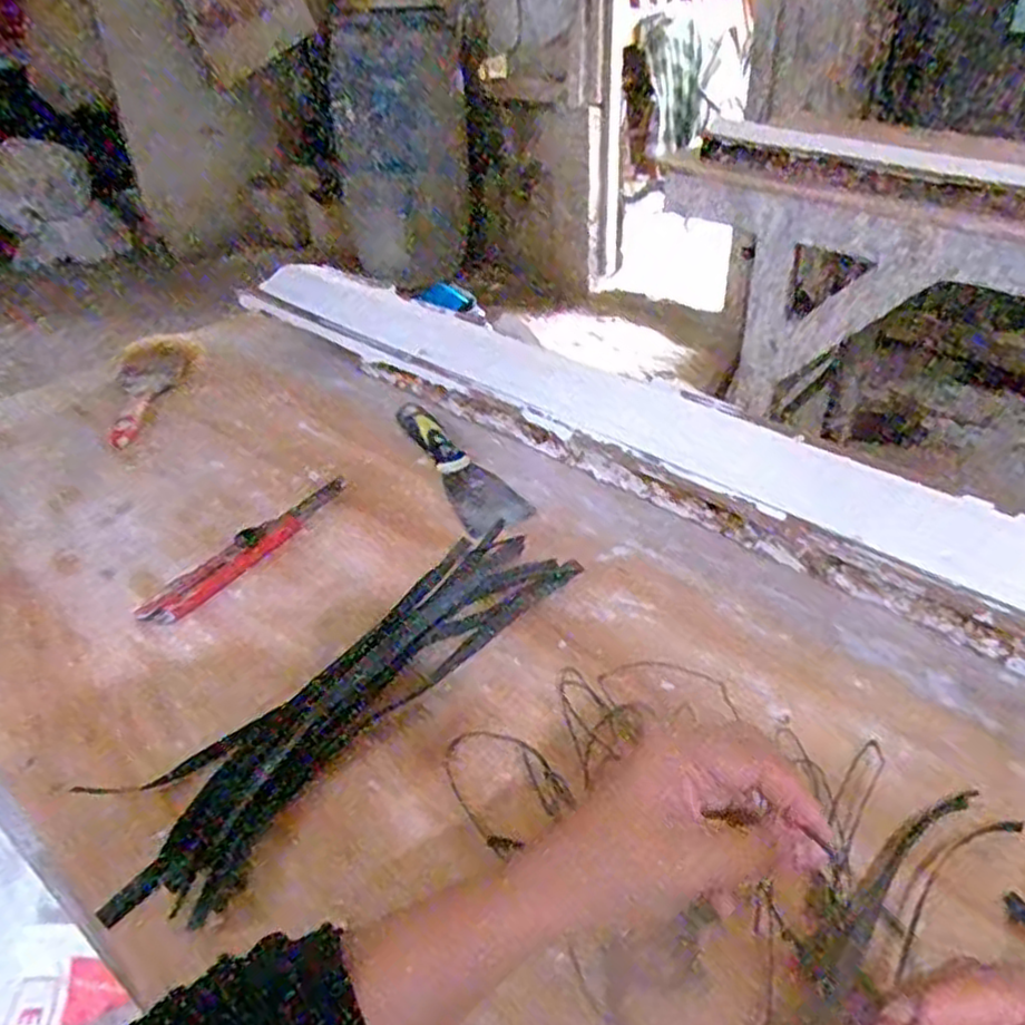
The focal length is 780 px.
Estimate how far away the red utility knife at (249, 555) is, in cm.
60.7
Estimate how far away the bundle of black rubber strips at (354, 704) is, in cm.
48.9
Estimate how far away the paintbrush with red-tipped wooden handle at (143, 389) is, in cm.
81.6
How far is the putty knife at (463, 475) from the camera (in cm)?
68.7
